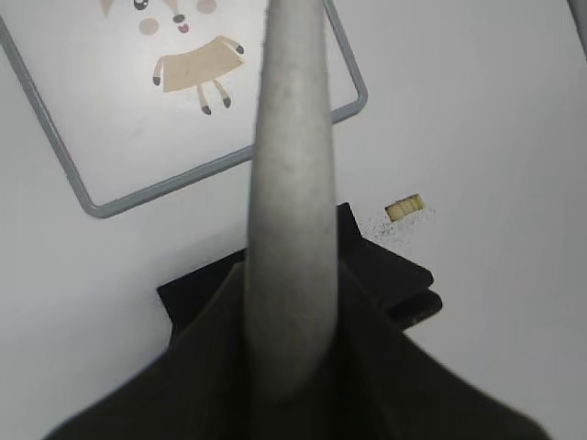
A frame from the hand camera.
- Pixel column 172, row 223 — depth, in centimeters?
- 34.1 centimeters
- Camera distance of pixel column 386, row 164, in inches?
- 14.5 inches
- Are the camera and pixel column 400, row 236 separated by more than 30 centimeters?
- Yes
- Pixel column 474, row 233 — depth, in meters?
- 0.387 meters
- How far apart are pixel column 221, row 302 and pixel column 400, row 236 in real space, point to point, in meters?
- 0.297 meters
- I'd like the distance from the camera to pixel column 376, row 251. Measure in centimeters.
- 33.1 centimeters
